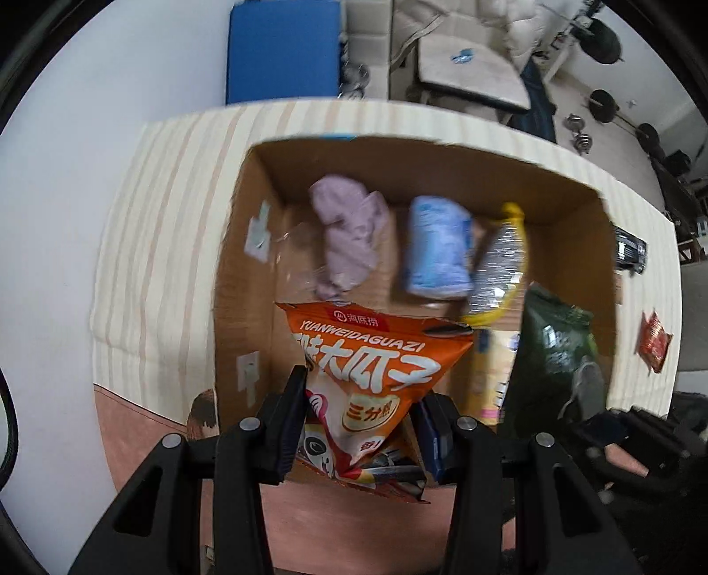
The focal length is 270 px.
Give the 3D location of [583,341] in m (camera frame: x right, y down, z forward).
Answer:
(0.097, 0.018, 0.085)

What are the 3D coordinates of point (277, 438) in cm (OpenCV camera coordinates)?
(-2.5, 4.3, 7.2)

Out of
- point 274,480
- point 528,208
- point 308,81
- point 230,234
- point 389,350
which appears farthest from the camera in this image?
point 308,81

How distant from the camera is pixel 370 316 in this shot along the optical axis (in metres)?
0.10

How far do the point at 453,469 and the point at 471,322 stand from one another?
0.611 feet

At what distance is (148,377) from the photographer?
0.26m

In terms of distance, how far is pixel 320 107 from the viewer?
11.09 inches

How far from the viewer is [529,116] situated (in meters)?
0.89

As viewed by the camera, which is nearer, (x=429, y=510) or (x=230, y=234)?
(x=230, y=234)

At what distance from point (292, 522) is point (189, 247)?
1.168 feet

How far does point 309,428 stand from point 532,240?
29.7 centimetres

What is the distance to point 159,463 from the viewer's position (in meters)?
0.05

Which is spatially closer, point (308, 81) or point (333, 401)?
point (333, 401)

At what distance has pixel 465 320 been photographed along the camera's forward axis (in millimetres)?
236

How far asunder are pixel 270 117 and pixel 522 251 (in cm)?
33.7

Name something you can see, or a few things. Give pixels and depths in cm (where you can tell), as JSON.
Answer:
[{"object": "pale yellow packet", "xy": [487, 372], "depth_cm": 21.5}, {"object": "red snack pack", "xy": [655, 347]}, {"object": "striped desk", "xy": [155, 221], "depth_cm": 27.0}, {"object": "open cardboard box", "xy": [248, 248], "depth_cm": 19.2}, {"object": "yellow-and-silver bag", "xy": [500, 266], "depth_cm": 22.2}, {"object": "orange snack bag", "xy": [372, 376], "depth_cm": 8.2}]

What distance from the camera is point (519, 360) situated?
0.10m

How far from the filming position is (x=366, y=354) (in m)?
0.09
